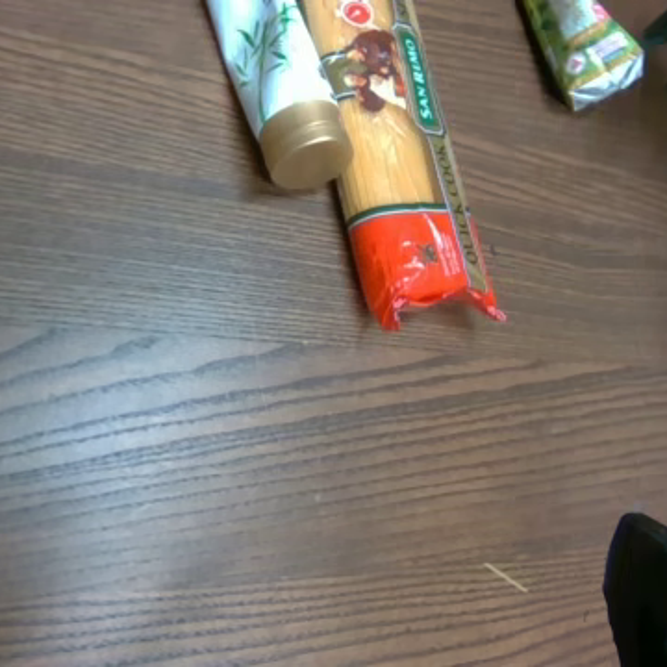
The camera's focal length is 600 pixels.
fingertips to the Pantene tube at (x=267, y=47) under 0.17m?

no

